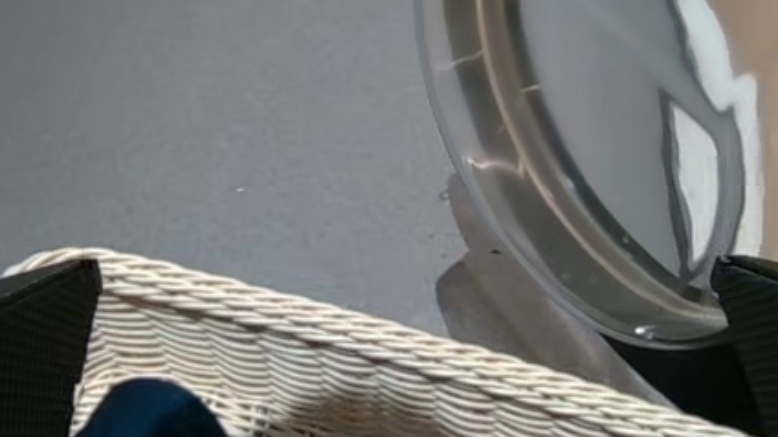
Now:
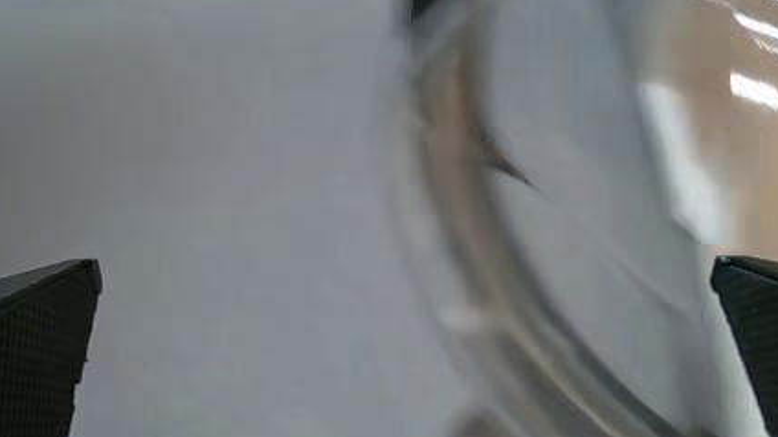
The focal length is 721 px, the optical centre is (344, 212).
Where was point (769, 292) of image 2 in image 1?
on the gripper
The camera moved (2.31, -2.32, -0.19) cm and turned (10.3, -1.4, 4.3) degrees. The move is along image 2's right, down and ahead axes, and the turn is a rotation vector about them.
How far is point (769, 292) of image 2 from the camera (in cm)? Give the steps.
Same point in image 1: it moves with the camera, so can't triangulate
Estimated depth ~ 8.7 cm
